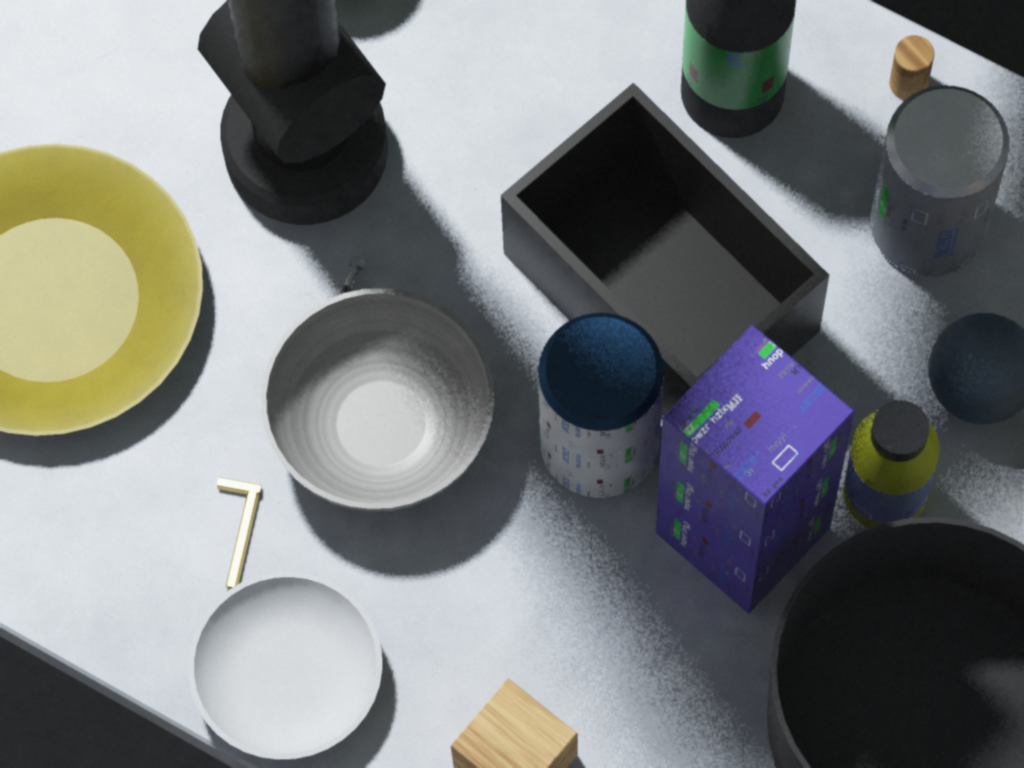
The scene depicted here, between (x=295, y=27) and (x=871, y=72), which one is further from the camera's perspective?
(x=871, y=72)

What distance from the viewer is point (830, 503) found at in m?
1.965

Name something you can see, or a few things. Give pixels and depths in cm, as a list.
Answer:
- box [751, 468]: 182.8 cm
- bowl [377, 399]: 204.5 cm

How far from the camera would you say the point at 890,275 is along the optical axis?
206.9 cm

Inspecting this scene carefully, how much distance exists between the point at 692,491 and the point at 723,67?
256 mm

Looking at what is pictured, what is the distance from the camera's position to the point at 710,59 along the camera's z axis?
201.1 cm

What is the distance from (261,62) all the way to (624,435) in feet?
0.897

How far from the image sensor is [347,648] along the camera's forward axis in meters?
1.994

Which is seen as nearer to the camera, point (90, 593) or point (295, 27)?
point (295, 27)

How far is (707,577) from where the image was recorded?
6.589 ft

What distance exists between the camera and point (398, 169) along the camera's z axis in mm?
2097

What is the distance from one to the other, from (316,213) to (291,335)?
88mm

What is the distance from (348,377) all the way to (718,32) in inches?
11.19

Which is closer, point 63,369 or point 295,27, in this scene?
point 295,27

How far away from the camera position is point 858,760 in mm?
1970

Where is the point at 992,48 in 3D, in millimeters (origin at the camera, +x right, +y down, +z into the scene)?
(377, -263, 2879)

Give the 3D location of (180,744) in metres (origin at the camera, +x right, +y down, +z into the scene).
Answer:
(-0.258, 0.280, 2.857)

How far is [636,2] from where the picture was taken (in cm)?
213.0
